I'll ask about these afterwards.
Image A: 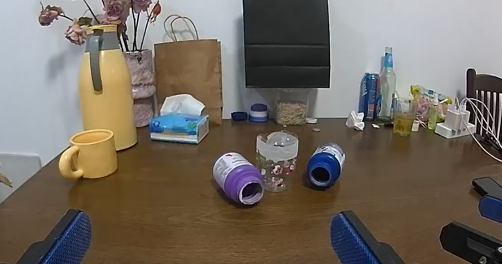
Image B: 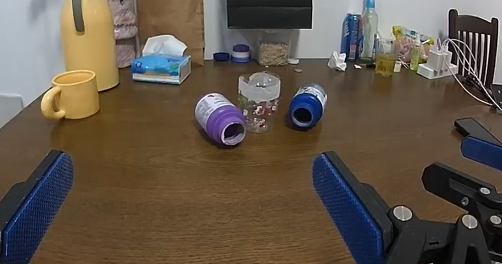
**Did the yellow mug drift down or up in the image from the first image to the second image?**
Up

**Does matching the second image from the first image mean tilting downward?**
Yes

